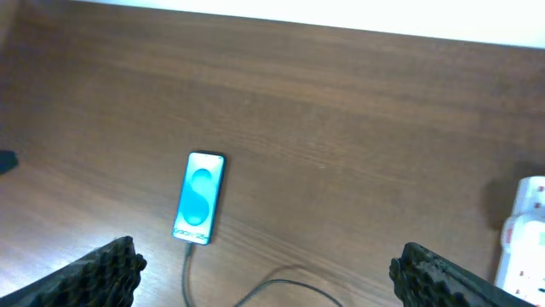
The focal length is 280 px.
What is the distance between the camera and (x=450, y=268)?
0.07 meters

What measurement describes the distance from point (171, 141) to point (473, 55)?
0.54 meters

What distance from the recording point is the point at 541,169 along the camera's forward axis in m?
0.37

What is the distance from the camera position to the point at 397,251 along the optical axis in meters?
0.40

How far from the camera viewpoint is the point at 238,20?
562mm

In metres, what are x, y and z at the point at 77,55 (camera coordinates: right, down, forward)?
(-0.476, -0.238, 0.674)

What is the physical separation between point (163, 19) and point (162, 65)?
0.12 meters

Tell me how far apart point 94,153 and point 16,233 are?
253 mm

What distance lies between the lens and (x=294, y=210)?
45.2 centimetres

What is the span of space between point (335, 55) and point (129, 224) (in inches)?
19.71

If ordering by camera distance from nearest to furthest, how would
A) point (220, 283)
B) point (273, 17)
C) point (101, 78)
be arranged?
point (220, 283) → point (273, 17) → point (101, 78)

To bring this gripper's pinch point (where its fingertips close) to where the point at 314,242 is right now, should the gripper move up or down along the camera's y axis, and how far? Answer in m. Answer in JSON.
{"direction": "down", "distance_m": 0.106}

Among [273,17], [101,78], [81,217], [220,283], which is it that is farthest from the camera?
[101,78]

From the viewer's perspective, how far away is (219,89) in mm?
541

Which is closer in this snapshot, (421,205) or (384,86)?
(421,205)

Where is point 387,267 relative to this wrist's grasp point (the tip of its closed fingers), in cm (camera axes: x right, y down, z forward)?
(17.0, 13.1, 30.4)

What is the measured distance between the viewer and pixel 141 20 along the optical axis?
63.7 centimetres

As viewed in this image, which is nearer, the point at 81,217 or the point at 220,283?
the point at 220,283

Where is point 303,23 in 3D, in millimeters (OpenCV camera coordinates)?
(63, -243, 518)

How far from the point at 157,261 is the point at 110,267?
0.48 meters

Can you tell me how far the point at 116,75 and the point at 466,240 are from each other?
731 mm

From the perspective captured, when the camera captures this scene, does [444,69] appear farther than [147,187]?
No

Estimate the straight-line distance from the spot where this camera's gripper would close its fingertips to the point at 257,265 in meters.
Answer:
0.39

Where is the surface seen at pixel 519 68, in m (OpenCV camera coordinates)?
(0.368, -0.124, 0.405)

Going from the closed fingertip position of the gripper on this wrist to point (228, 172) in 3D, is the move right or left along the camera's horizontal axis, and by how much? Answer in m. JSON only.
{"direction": "left", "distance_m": 0.074}

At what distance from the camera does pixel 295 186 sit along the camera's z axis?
18.09 inches

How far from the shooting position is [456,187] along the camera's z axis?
1.298ft
